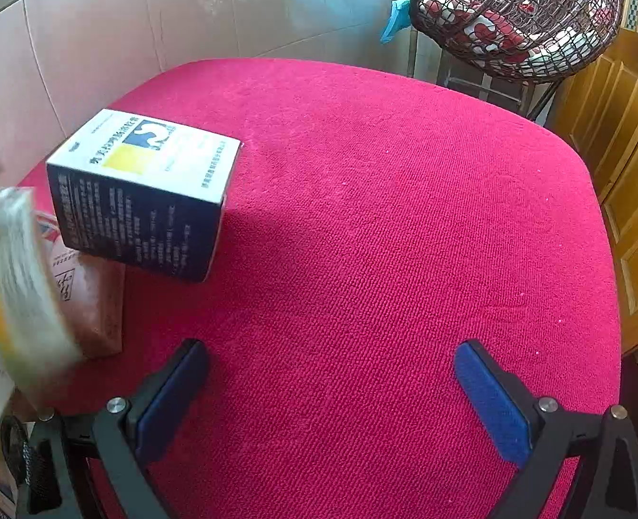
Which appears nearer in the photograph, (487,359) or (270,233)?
(487,359)

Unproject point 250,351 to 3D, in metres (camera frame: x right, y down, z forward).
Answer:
(-0.028, 0.037, 0.113)

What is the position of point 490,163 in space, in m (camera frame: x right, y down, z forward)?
(0.127, -0.071, 0.183)

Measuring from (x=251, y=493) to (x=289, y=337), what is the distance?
0.066 metres

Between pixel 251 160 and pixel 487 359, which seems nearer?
pixel 487 359

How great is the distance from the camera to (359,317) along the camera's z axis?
0.389 feet

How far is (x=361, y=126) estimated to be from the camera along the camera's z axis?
20.3cm

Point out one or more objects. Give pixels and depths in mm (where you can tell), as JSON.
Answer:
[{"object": "blurred yellow-rimmed roll", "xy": [20, 283]}, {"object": "wicker hanging chair", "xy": [516, 6]}, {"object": "red cloth table", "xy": [382, 245], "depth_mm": 139}, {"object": "tiled wall", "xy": [168, 6]}, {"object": "brown packet", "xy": [92, 302]}]

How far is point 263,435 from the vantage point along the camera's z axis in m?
0.093

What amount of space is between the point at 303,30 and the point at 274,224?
69.7 cm

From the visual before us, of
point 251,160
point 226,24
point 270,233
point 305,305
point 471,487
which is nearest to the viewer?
point 471,487

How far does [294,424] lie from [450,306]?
81mm

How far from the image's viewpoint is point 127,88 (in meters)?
0.318

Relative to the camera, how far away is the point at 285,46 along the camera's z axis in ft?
1.832

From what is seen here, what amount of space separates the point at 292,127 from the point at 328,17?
2.310ft

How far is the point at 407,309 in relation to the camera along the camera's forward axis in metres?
0.119

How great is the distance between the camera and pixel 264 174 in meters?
0.175

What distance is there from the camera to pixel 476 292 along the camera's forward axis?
12.3 centimetres
